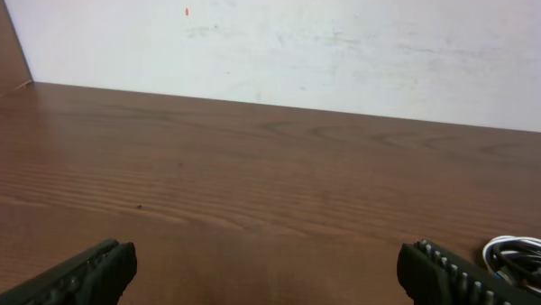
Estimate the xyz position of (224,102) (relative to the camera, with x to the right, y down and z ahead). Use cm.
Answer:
(-9.8, -10.5, 61.7)

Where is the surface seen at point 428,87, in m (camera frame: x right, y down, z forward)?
(0.312, -0.127, 0.577)

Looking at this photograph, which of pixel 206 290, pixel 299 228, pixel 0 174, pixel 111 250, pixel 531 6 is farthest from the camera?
pixel 531 6

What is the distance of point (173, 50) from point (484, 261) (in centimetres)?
58.7

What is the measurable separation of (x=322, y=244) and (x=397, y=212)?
0.384 feet

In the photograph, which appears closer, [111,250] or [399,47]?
[111,250]

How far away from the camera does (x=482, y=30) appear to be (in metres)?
0.52

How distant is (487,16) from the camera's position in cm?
50.7

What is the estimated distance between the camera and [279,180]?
1.318 ft

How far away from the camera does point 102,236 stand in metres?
0.30

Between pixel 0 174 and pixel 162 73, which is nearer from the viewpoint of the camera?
pixel 0 174

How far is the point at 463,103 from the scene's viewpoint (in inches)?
23.16

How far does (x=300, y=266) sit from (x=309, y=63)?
1.324ft

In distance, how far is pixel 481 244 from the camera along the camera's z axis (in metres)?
0.33

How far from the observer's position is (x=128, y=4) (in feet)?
1.77

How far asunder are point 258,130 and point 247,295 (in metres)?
0.31

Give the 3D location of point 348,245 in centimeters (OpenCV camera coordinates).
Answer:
(8.3, 10.0, 31.3)

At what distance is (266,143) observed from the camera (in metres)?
0.48

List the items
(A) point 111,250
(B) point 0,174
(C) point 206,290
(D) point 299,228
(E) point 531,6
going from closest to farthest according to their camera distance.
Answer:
(A) point 111,250, (C) point 206,290, (D) point 299,228, (B) point 0,174, (E) point 531,6

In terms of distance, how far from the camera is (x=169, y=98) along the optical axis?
60.9 cm

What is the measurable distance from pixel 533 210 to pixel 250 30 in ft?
1.71

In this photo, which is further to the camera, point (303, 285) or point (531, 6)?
point (531, 6)

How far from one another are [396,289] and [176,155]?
0.33m
